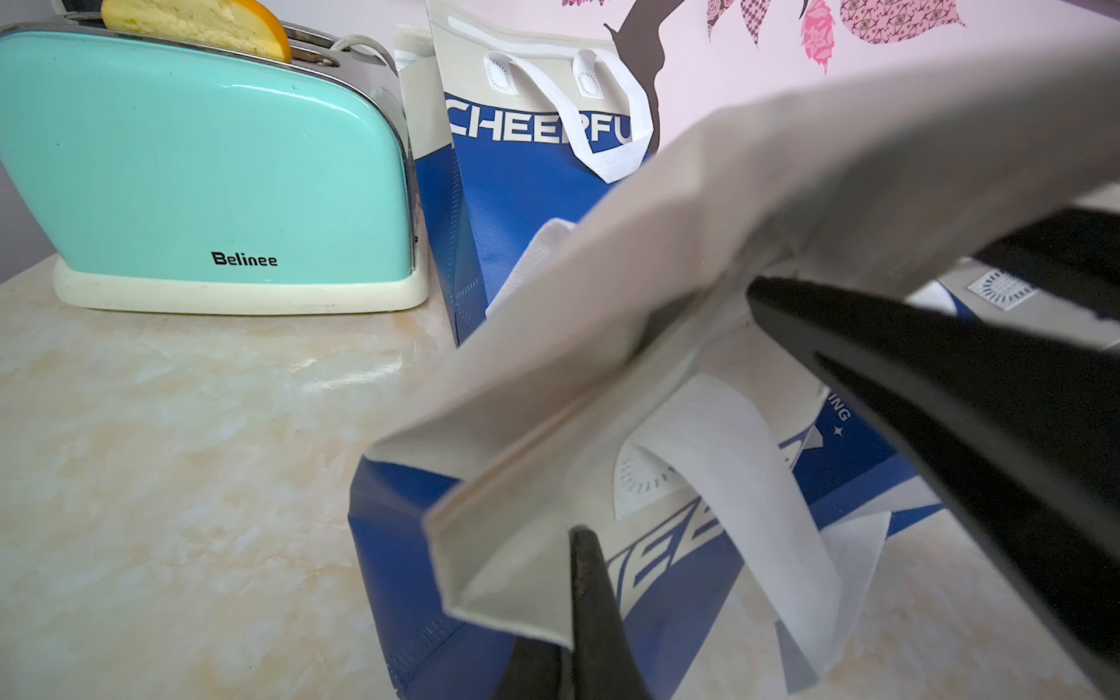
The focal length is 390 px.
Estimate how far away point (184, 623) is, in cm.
20.0
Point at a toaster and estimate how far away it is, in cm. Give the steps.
Location: (200, 164)
Edges: (211, 313), (218, 48)
Size in the image = sqrt((218 - 211)^2 + (313 - 48)^2) = 265 px
True size ≈ 18.8 cm
Depth = focal length * true size / size in the image = 390 * 18.8 / 265 = 27.7 cm
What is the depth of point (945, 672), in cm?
26.4
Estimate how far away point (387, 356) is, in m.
0.350
